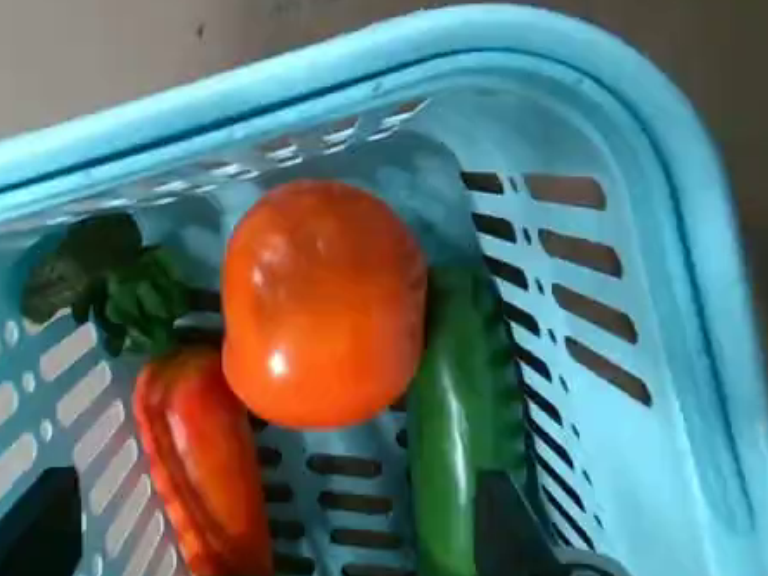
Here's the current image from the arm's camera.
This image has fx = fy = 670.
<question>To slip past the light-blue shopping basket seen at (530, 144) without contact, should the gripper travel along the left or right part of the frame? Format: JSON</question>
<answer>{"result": "left"}</answer>
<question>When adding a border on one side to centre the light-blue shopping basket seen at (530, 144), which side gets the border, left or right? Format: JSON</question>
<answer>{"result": "right"}</answer>
